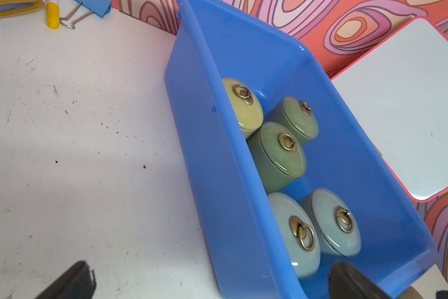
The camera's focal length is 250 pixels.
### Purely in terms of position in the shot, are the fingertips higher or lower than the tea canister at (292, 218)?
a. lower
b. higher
a. lower

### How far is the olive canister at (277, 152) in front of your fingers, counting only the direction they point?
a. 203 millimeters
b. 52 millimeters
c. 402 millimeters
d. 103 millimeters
a. 203 millimeters

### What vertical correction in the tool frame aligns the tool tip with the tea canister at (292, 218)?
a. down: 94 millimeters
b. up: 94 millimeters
a. down: 94 millimeters

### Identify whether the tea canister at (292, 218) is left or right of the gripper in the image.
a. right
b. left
a. right

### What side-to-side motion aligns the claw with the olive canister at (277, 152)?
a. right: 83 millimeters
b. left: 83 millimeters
a. right: 83 millimeters

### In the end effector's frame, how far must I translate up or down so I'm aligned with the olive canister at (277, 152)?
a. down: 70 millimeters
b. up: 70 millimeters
a. down: 70 millimeters

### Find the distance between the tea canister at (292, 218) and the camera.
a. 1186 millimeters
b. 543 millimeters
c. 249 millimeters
c. 249 millimeters

